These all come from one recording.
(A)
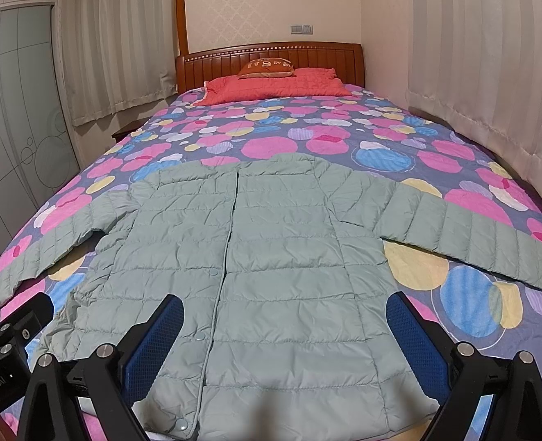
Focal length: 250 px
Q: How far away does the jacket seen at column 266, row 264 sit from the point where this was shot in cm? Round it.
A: ~31 cm.
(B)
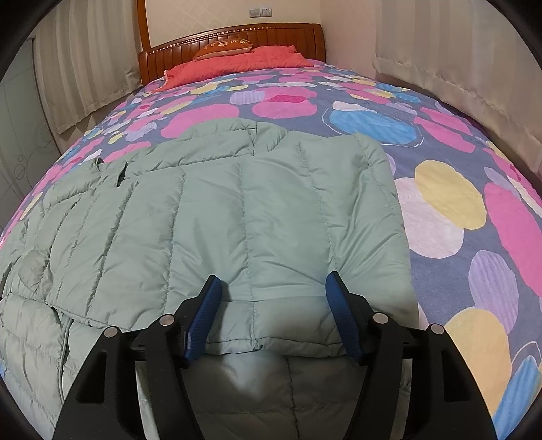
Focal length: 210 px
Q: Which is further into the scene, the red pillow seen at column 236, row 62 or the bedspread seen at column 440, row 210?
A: The red pillow.
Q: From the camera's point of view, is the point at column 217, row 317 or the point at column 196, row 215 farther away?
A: The point at column 196, row 215.
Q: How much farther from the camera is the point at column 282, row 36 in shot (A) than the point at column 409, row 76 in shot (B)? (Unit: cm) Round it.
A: 108 cm.
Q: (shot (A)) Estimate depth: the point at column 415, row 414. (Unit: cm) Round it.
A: ~14 cm.
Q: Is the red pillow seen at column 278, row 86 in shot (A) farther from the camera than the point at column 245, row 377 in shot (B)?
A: Yes.
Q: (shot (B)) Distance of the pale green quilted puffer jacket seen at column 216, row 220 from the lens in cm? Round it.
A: ~14 cm.
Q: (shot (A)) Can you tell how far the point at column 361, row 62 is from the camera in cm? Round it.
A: ~159 cm.
